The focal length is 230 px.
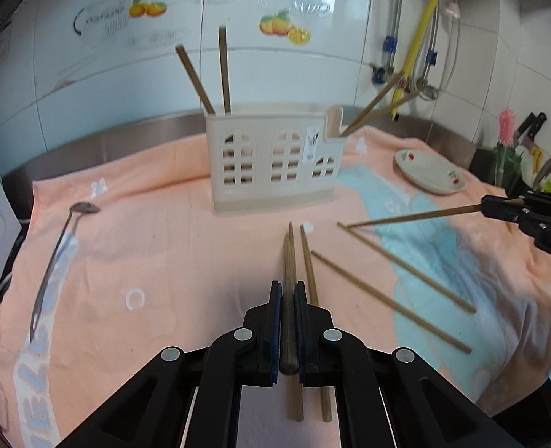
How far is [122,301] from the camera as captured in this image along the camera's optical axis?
0.677 ft

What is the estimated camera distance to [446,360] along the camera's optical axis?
0.551ft

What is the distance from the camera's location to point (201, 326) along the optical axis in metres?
0.200

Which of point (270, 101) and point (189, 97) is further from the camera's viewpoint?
point (270, 101)

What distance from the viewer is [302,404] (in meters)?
0.150

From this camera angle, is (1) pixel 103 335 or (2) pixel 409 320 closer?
(1) pixel 103 335

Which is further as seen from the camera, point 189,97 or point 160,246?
point 189,97

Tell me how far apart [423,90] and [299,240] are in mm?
504

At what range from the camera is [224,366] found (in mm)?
62

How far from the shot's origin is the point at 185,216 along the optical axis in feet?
1.041

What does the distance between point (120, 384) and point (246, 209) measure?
10.63 inches

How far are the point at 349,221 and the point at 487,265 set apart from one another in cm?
26.1

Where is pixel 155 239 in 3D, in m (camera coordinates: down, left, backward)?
(0.020, 0.157, -0.278)

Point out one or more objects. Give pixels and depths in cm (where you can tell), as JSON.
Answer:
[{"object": "spoon", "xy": [43, 289]}, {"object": "holder", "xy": [273, 162], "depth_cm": 29.1}, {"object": "towel", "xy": [172, 250], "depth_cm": 26.8}, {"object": "chopstick", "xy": [288, 261], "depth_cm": 26.1}]

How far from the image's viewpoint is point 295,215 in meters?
0.335

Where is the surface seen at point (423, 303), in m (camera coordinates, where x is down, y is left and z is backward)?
(0.094, -0.174, -0.227)

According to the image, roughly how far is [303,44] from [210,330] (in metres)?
0.471

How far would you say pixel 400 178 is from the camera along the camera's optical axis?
0.456 metres
